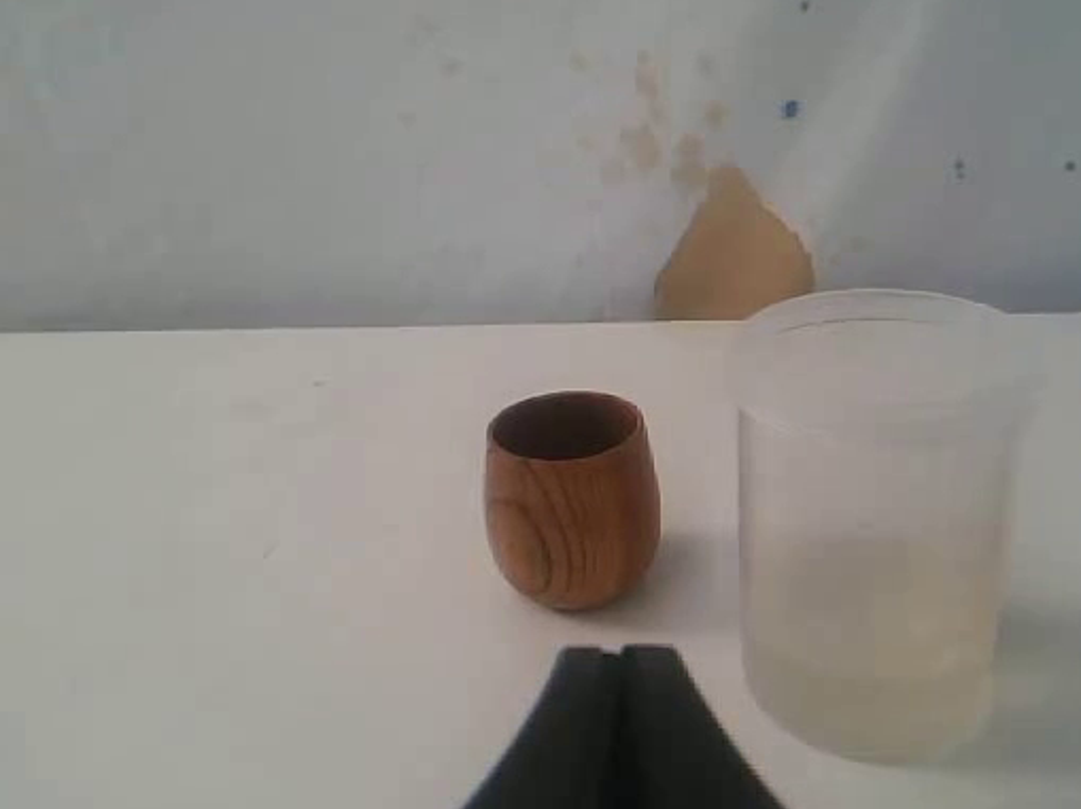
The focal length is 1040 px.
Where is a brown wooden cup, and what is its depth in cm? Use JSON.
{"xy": [572, 502], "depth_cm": 40.3}
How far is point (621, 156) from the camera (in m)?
0.67
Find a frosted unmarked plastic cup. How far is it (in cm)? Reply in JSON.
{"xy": [873, 525], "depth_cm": 31.9}
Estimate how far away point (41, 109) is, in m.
0.68
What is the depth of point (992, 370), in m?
0.31
